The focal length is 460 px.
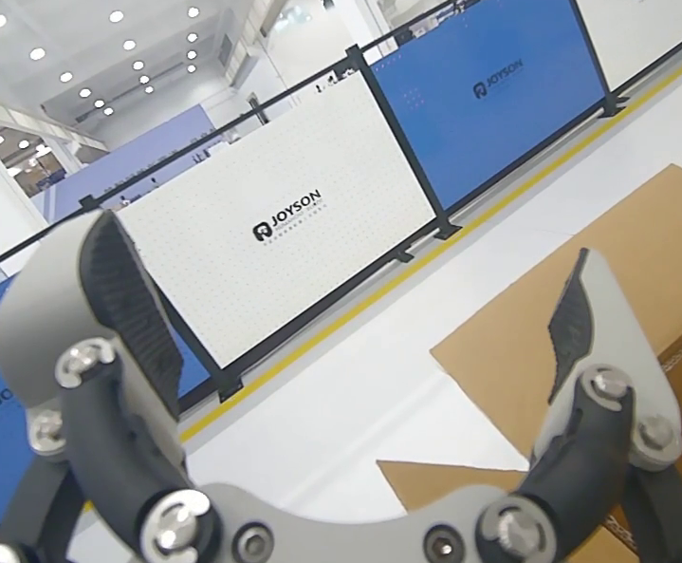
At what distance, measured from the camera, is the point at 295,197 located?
92.58 inches

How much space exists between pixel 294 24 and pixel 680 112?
1109.2 cm

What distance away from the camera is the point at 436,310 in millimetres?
2015

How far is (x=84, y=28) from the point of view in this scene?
10.408 meters

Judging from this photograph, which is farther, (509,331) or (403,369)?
(403,369)

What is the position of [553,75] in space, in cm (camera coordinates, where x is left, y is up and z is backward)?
(-130.9, 125.9, -262.6)

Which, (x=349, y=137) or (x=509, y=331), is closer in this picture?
(x=509, y=331)

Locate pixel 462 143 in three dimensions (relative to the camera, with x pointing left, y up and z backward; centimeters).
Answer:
(-71.0, 79.8, -256.2)

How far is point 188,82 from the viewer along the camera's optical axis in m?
11.699

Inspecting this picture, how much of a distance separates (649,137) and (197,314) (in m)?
2.532

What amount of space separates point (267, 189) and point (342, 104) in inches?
23.64

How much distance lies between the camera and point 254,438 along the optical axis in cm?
196.6

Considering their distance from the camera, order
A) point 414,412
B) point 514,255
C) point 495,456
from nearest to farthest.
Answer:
point 495,456
point 414,412
point 514,255

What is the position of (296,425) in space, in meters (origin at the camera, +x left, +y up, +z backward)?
(0.175, -0.575, -1.887)

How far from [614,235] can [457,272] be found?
73.02 inches

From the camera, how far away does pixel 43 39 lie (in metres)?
10.050

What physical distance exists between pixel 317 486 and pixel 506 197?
1.877 meters

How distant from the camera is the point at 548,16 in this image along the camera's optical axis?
2524 millimetres

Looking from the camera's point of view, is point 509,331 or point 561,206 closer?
point 509,331

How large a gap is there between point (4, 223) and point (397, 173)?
9.152 metres

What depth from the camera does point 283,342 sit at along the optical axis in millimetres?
2548

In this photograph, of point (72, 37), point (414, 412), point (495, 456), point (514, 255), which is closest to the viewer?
point (495, 456)

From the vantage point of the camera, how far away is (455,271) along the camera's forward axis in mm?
2225
